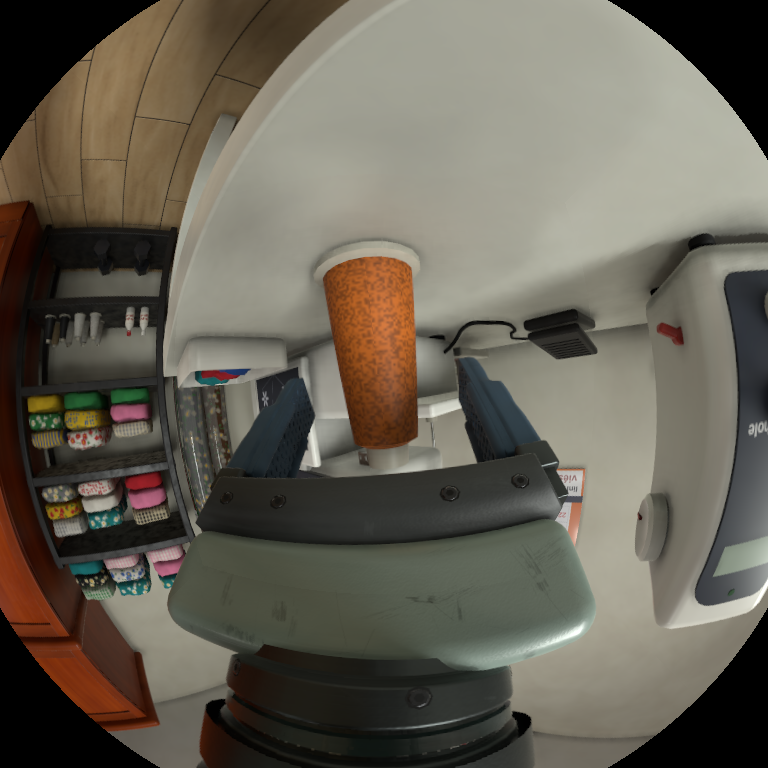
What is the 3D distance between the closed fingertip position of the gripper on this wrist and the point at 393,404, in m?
0.029

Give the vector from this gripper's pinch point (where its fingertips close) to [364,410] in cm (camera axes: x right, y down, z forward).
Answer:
(-0.8, 1.0, -2.6)

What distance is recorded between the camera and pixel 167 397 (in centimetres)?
107.6

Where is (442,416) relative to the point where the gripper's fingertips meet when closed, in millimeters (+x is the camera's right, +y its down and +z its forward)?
(170, 91, 606)

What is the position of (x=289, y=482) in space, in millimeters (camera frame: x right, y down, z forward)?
(-26, 27, 67)

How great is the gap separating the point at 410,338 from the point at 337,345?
0.037 metres

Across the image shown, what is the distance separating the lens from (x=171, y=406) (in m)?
1.089

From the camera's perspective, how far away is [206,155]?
1.269ft

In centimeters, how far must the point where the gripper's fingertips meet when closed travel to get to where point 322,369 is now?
17.1

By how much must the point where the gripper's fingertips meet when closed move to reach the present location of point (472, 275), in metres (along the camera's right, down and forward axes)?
(0.063, -0.079, 0.018)

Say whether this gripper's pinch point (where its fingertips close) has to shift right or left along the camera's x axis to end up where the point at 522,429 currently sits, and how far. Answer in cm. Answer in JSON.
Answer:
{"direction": "right", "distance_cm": 5.0}

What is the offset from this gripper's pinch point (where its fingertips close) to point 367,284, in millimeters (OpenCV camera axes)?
(-7, -50, -32)

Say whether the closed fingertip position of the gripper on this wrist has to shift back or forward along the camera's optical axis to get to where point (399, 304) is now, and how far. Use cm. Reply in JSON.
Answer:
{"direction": "back", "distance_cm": 2.7}

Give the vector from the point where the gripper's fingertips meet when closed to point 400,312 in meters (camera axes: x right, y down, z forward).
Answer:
(0.009, -0.038, -0.026)

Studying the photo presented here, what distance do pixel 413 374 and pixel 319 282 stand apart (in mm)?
76

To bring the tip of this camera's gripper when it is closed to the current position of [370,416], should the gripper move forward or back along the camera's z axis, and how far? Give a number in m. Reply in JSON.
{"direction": "back", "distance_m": 0.027}

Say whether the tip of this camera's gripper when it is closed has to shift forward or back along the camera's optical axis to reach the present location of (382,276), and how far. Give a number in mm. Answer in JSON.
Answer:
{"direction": "back", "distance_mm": 31}

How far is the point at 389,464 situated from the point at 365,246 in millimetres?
108

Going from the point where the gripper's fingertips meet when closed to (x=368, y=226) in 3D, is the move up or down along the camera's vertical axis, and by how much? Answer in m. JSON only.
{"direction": "up", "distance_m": 0.073}

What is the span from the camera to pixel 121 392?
0.675 metres
